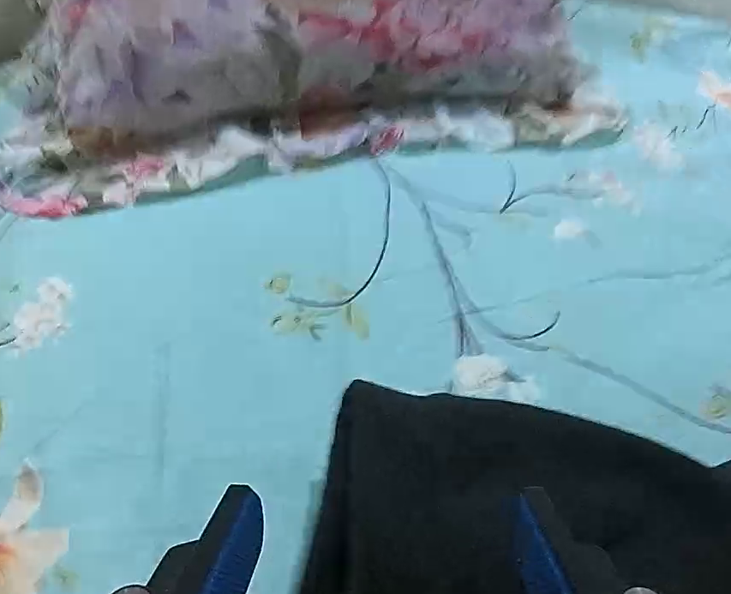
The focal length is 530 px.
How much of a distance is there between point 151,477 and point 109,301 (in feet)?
0.300

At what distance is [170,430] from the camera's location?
19.6 centimetres

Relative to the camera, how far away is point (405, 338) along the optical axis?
0.237 m

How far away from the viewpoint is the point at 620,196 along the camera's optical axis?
13.22 inches

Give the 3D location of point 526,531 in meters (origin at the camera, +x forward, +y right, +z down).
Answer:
(0.097, 0.033, 0.048)

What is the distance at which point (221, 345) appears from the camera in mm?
224

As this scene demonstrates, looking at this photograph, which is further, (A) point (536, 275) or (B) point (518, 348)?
(A) point (536, 275)

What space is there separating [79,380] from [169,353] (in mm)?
43

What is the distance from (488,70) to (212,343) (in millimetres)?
257

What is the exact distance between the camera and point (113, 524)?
0.169 metres

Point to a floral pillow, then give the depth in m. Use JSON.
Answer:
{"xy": [295, 15], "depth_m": 0.271}

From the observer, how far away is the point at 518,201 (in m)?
0.312

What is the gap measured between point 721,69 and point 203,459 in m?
0.649

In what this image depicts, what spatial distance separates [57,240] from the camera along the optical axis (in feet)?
0.821

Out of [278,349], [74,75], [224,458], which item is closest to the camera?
[224,458]

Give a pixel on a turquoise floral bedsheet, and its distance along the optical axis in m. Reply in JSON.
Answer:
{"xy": [192, 333], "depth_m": 0.226}

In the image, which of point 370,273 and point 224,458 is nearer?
point 224,458

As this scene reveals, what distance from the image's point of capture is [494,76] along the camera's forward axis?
0.339 m

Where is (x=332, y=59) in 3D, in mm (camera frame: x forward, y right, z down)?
(291, -20, -141)
